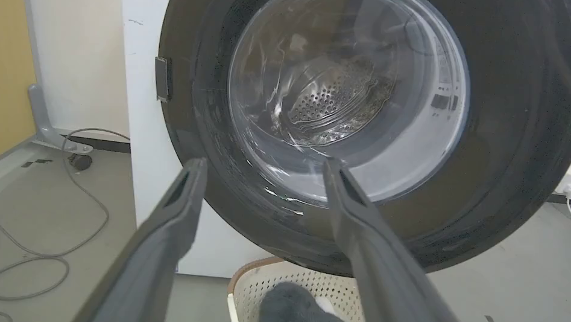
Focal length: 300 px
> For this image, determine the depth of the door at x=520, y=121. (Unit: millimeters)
I'd say 319 millimeters.
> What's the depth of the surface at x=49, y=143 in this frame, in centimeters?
Roughly 94.9 centimeters from the viewpoint.
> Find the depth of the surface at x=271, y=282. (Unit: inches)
About 23.0 inches.
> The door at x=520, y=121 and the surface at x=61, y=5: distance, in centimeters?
Straight line: 111.5 centimeters.
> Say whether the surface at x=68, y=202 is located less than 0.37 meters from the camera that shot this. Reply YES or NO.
NO
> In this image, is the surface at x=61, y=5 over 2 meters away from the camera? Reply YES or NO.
NO
